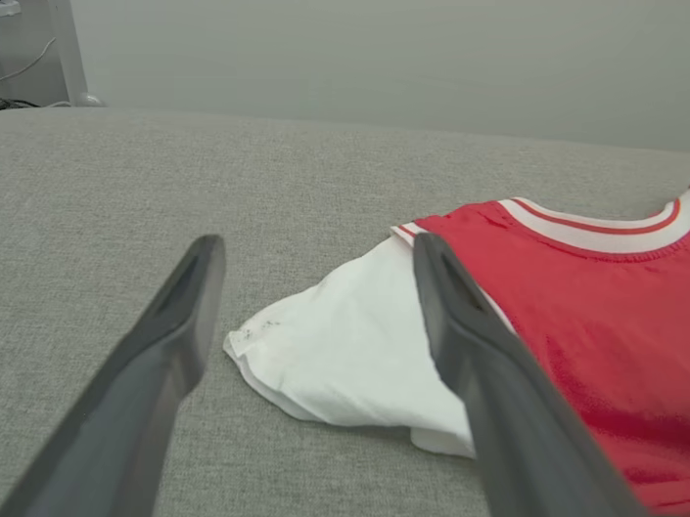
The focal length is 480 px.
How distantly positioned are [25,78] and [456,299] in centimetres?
145.9

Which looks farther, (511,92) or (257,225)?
(511,92)

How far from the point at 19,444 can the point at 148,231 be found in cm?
12.8

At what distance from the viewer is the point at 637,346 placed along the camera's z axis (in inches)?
8.57

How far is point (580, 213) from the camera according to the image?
0.342 meters

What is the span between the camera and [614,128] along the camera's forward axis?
697 mm

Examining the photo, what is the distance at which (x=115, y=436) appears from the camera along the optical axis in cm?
6.3

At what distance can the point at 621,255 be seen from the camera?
28.2cm

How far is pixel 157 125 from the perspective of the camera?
374 millimetres

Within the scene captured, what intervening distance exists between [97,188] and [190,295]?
0.255 metres

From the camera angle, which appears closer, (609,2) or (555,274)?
(555,274)

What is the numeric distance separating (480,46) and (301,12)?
0.753ft

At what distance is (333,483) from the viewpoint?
191 mm

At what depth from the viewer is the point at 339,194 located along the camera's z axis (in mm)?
320

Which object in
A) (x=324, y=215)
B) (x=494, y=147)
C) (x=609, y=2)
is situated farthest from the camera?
(x=609, y=2)

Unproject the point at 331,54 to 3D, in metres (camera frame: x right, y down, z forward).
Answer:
(-0.017, -0.264, 0.598)

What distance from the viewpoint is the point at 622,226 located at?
0.304 meters

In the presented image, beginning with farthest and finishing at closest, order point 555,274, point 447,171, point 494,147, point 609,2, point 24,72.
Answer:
point 24,72 → point 609,2 → point 494,147 → point 447,171 → point 555,274

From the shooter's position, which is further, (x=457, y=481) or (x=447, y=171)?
(x=447, y=171)

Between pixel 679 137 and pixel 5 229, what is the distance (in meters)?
0.834

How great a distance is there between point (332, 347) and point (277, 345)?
2.4 centimetres

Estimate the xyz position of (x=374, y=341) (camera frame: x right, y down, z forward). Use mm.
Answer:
(13, 38, 225)

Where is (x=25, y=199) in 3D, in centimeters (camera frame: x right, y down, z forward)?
(-20.1, -3.6, 28.1)
